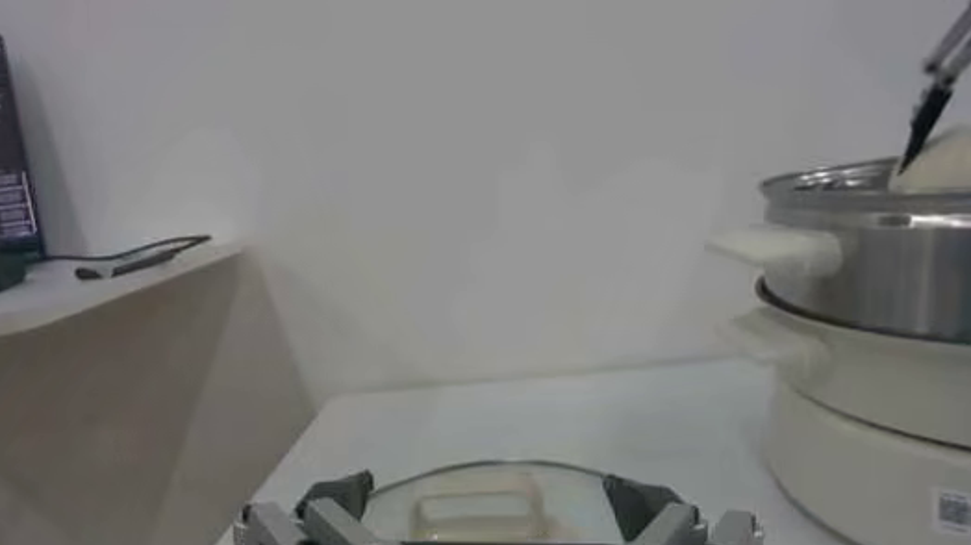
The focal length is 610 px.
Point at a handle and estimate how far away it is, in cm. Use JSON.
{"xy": [790, 251], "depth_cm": 34.6}
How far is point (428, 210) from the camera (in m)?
0.70
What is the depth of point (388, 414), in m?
0.68
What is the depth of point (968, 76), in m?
0.61
